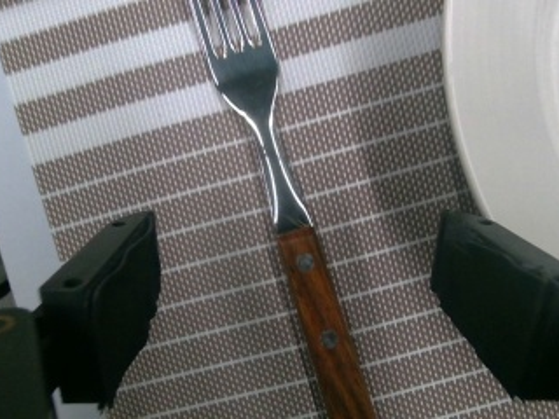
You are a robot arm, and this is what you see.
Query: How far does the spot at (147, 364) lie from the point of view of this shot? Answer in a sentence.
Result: Seen from the camera, the spot at (147, 364) lies at a depth of 0.14 m.
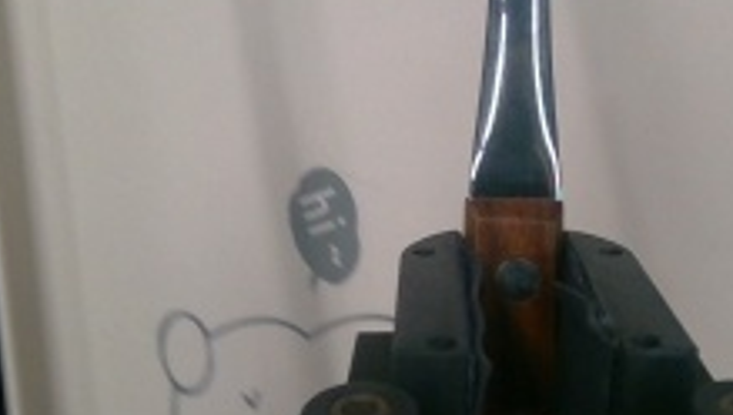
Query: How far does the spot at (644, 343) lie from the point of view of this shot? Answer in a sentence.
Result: Seen from the camera, the spot at (644, 343) lies at a depth of 0.07 m.
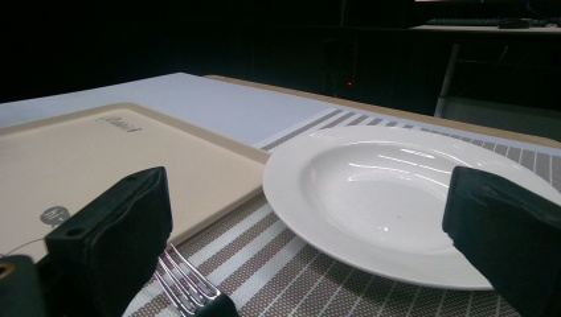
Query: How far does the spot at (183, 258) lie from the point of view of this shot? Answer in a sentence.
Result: Seen from the camera, the spot at (183, 258) lies at a depth of 0.20 m.
